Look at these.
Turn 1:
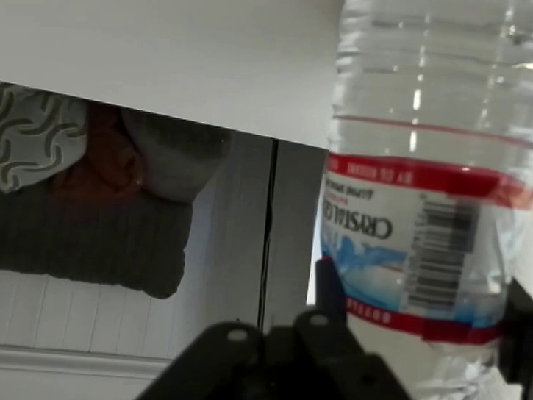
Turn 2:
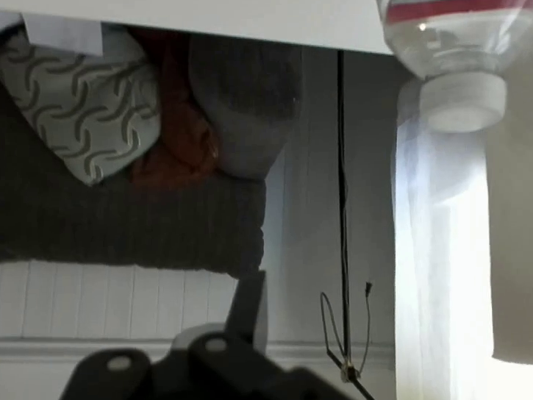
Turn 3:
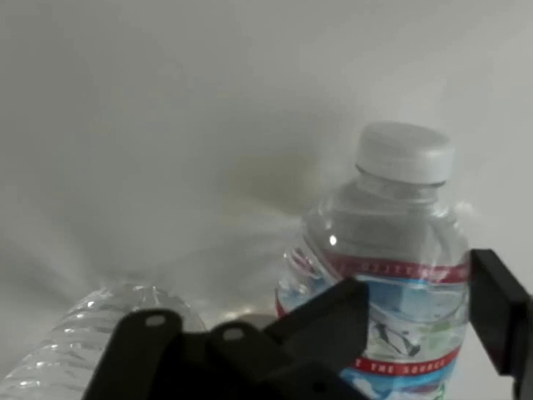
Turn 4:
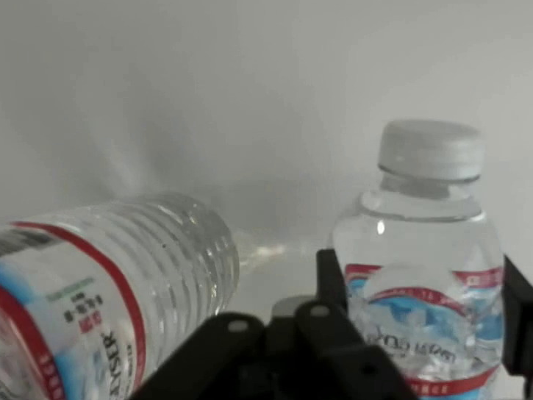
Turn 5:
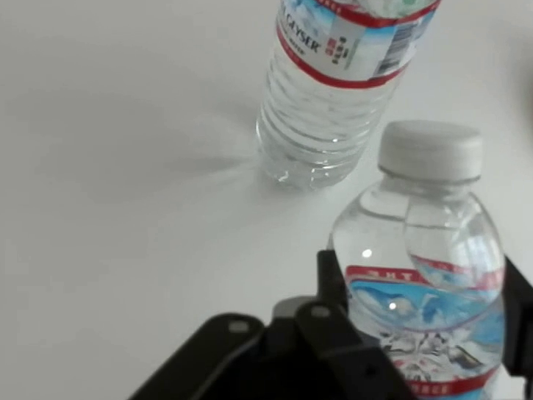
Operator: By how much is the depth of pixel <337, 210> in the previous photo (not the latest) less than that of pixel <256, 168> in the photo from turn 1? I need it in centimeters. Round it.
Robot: 164cm
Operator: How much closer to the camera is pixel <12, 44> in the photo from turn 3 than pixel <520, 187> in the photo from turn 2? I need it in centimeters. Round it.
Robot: 4cm
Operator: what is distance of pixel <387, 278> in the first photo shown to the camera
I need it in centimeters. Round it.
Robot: 13cm
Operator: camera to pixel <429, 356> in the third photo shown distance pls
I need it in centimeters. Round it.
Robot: 16cm
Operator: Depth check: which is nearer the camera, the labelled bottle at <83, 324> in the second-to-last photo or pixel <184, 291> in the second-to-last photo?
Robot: the labelled bottle at <83, 324> in the second-to-last photo
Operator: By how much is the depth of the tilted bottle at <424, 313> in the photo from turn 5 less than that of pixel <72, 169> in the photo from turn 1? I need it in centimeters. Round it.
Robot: 126cm
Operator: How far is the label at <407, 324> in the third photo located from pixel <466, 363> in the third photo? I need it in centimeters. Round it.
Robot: 8cm
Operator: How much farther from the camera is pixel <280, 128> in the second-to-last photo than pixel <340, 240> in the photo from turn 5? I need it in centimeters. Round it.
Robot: 7cm
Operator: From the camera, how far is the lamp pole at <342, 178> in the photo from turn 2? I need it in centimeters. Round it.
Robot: 176cm
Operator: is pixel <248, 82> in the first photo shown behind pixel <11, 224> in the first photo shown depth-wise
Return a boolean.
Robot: false
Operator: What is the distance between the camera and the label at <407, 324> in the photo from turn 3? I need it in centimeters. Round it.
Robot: 16cm
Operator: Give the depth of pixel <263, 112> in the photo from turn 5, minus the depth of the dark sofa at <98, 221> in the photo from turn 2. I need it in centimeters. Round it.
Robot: -123cm
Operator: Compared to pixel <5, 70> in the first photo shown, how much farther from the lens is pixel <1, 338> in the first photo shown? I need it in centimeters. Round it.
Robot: 124cm
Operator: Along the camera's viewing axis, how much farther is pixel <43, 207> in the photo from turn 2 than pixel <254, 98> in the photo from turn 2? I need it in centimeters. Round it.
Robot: 36cm
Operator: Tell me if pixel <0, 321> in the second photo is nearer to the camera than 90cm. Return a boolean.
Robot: false
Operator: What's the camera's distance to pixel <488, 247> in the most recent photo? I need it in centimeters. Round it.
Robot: 15cm
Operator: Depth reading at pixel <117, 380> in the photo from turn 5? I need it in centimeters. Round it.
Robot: 26cm
